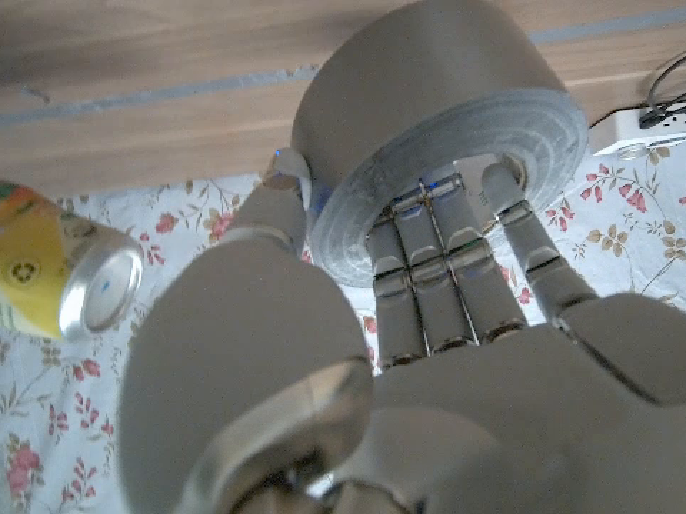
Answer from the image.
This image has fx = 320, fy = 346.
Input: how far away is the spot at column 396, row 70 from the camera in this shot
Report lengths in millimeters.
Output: 97
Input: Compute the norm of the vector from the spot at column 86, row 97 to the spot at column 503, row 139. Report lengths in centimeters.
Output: 40.3
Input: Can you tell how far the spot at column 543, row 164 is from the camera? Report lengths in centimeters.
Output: 11.0
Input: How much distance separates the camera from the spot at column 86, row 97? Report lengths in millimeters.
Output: 352
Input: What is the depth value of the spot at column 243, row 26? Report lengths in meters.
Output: 0.265
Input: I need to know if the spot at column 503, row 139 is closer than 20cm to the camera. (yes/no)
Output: Yes
